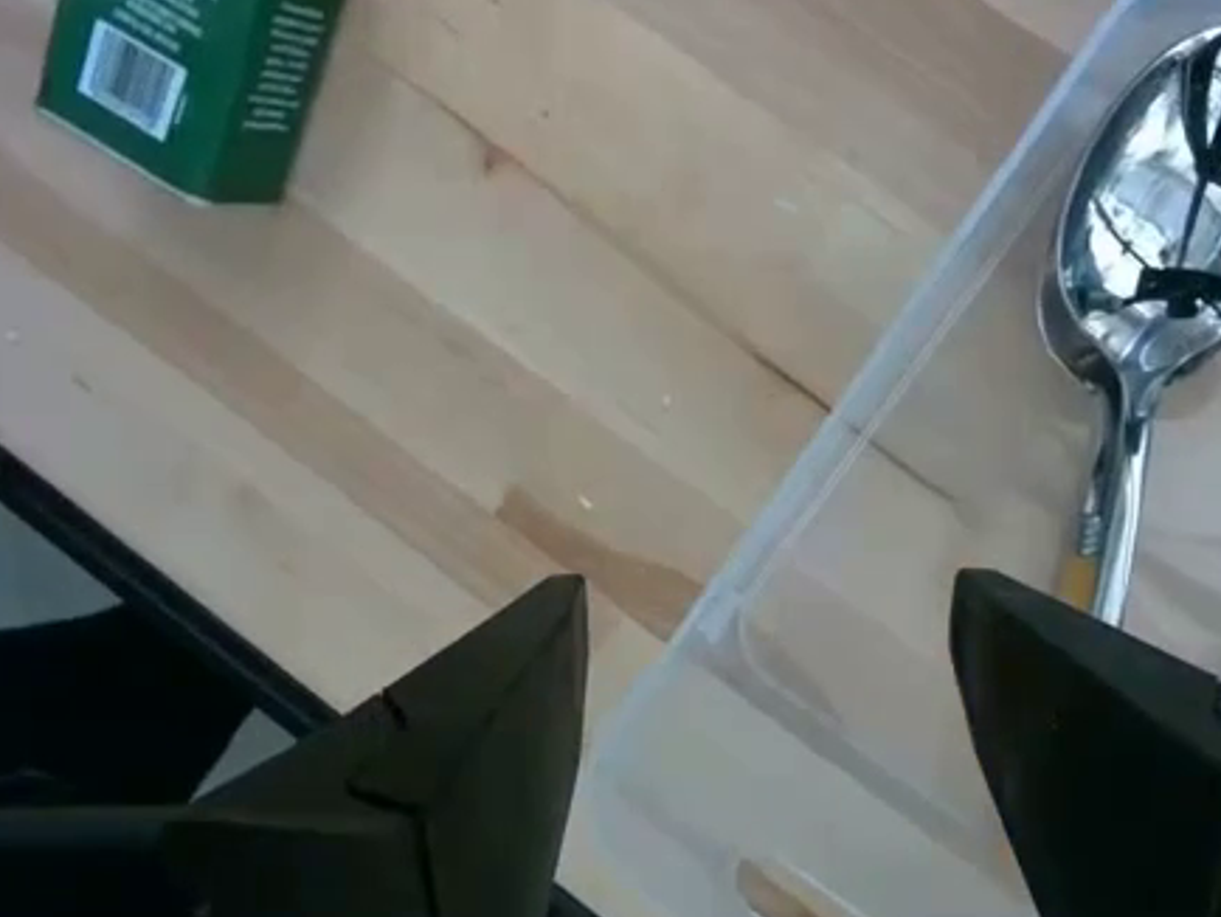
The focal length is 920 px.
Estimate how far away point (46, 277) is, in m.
0.29
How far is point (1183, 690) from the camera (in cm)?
7.6
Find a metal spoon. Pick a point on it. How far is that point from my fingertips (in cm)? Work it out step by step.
Where the fingertips would meet: at (792, 625), depth ≈ 10.9 cm
Metal spoon: at (1157, 220), depth ≈ 18.2 cm
Ahead = object depth − fingertip depth = 18.2 − 10.9 = 7.3 cm
Right of the fingertips ≈ 8.0 cm
Down from the fingertips ≈ -6.8 cm
Straight-line distance = √(ahead² + right² + down²) = √(7.3² + 8.0² + (-6.8)²) = 12.8 cm
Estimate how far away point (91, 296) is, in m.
0.29
